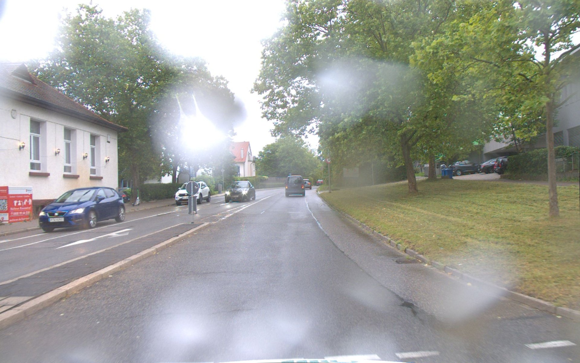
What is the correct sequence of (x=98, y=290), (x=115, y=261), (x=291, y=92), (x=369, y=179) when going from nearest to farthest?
(x=98, y=290) → (x=115, y=261) → (x=291, y=92) → (x=369, y=179)

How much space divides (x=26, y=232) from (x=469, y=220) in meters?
15.6

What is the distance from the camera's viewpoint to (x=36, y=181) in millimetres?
22882

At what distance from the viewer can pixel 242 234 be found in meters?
13.6

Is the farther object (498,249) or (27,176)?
(27,176)

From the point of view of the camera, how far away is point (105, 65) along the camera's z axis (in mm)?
35088

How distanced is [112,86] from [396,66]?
2230 centimetres

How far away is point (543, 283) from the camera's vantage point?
642 cm

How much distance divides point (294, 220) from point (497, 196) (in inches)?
312

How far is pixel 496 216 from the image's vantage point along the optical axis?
46.7 ft

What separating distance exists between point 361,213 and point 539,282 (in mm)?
12534

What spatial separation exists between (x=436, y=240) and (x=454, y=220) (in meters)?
3.52

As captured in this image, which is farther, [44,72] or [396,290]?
[44,72]

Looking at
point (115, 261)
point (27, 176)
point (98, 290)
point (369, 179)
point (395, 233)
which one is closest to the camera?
point (98, 290)

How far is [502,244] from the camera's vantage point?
9768mm

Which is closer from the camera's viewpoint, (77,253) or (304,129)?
(77,253)

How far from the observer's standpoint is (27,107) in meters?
22.4

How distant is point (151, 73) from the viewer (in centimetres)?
3528

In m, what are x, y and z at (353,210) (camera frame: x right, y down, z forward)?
(2.50, 1.31, 20.81)

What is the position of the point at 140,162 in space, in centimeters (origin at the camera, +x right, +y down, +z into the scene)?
(-1286, -126, 4075)

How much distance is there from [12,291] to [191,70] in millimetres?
30759

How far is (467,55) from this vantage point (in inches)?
433

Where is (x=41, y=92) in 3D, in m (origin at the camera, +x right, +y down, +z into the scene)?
(-13.96, -4.52, 26.90)
